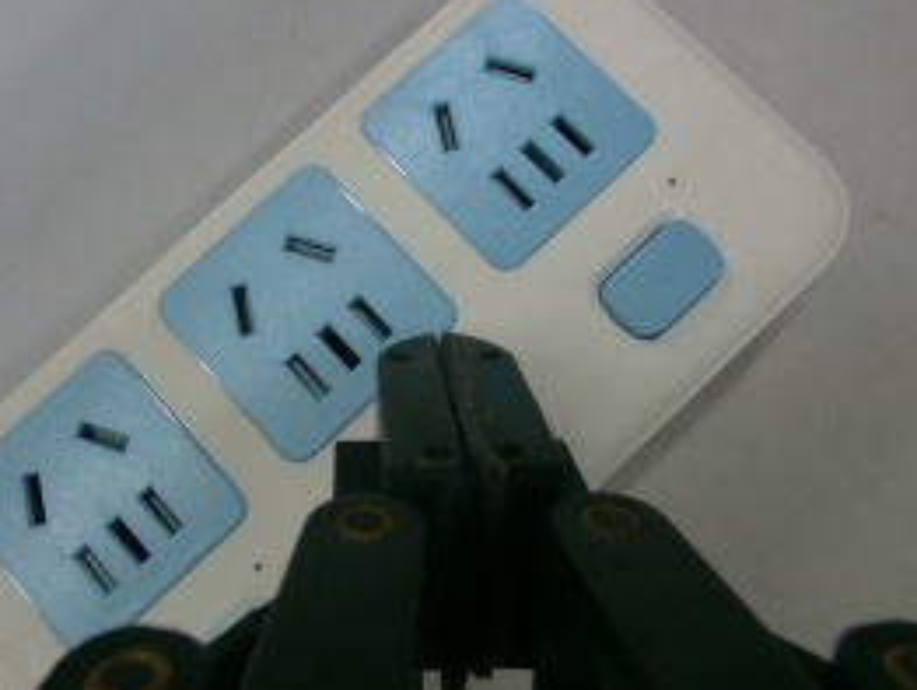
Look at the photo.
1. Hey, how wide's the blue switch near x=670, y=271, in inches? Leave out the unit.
0.4
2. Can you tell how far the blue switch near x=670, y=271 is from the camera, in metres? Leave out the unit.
0.114
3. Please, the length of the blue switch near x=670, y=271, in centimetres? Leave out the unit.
1.9
